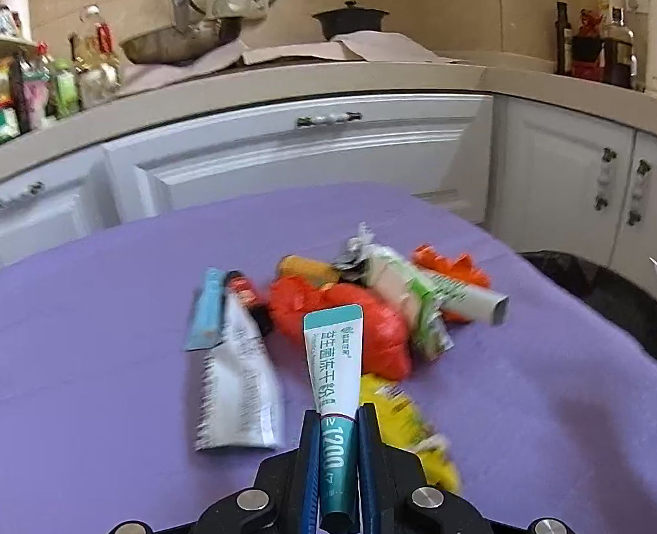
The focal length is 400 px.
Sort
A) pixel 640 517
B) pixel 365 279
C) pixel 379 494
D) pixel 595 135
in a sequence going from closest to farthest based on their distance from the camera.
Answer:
pixel 379 494 < pixel 640 517 < pixel 365 279 < pixel 595 135

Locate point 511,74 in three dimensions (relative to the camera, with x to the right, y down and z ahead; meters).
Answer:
(0.371, -0.414, 0.702)

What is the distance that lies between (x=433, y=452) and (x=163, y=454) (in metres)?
0.133

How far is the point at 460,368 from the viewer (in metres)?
0.214

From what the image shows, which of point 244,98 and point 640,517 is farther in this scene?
point 244,98

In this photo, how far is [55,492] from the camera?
147 mm

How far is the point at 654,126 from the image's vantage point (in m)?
0.432

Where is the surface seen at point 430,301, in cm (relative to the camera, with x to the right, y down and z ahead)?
(5.3, 1.7, 20.2)

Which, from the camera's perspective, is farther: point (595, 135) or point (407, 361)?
point (595, 135)

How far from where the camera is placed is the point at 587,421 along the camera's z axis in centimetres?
16.5

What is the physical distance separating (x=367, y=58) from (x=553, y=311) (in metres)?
0.637

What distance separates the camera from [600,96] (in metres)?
0.514

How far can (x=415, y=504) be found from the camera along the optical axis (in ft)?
0.226

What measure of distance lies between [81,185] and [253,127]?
0.327m

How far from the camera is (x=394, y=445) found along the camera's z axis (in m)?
0.154

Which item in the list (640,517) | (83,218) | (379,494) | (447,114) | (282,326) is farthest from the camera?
(447,114)

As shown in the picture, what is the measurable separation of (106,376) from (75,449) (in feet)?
0.203

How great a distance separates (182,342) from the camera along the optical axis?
256 mm

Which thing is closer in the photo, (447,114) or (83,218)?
(83,218)

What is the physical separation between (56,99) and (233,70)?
17.60 inches

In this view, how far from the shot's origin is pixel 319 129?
687 mm

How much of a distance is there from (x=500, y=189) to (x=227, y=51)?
0.670 meters

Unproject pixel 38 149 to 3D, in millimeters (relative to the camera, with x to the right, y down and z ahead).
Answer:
(-505, -227, 546)
